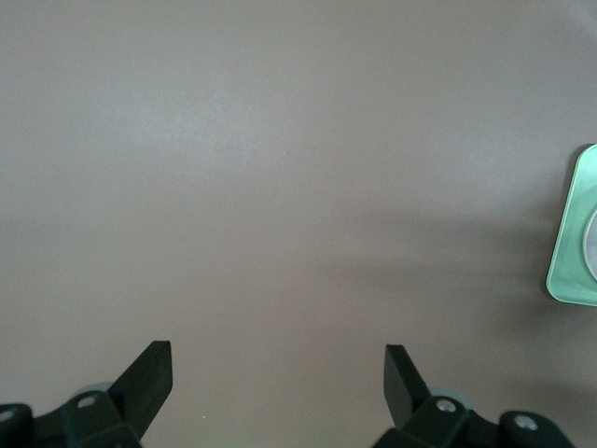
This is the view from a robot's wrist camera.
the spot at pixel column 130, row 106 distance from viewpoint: 59.4 centimeters.
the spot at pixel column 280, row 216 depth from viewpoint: 61.5 centimeters.
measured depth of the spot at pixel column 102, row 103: 59.5 centimeters.
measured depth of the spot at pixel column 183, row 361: 66.3 centimeters.
